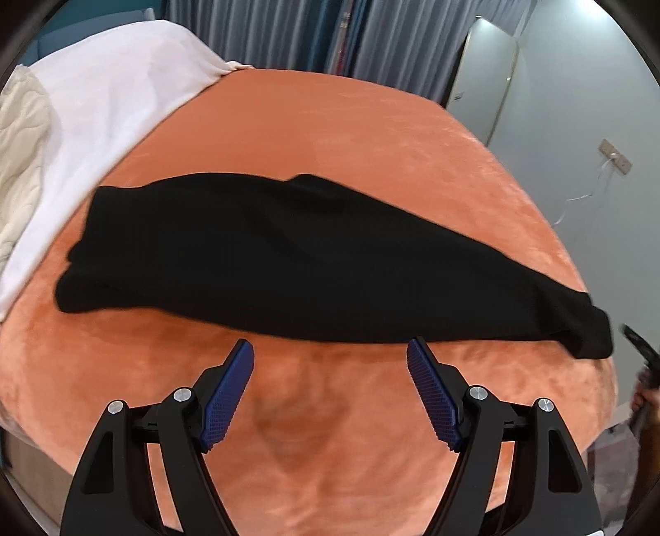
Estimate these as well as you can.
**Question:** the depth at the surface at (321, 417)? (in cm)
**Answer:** 17.9 cm

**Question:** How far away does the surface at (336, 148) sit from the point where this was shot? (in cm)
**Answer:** 46.5 cm

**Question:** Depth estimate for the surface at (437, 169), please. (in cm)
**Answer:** 50.6 cm

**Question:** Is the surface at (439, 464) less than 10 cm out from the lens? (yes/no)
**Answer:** no

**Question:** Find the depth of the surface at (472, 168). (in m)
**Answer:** 0.574 m

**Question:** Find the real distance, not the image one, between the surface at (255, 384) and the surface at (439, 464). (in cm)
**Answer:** 17.2 cm

